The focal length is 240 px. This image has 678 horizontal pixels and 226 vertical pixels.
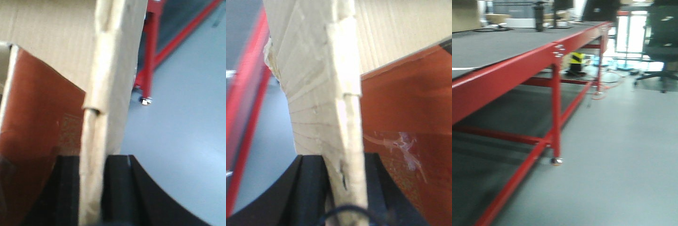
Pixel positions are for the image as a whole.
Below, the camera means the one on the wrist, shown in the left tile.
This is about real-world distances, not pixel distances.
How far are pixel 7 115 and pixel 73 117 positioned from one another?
9.0 cm

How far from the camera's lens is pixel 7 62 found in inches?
5.62

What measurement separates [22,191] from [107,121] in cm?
6.4

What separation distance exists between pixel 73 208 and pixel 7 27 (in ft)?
0.857

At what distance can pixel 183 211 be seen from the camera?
0.075 meters

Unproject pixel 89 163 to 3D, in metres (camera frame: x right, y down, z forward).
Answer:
(-0.009, 0.019, 0.093)

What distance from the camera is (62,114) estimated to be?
164 mm

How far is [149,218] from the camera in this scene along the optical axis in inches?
2.77

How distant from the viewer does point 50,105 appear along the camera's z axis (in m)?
0.142

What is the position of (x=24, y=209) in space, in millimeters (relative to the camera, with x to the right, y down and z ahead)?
(-50, 55, 139)

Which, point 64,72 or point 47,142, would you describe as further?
point 64,72

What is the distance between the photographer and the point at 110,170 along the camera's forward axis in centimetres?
9.7

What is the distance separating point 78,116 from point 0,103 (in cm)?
11.4

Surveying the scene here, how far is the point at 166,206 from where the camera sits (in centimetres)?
7.7

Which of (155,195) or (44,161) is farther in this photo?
(44,161)

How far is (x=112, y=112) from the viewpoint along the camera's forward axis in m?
0.107

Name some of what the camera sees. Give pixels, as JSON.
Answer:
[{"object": "grey floor", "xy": [194, 120]}]

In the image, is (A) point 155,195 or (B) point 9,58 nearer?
(A) point 155,195
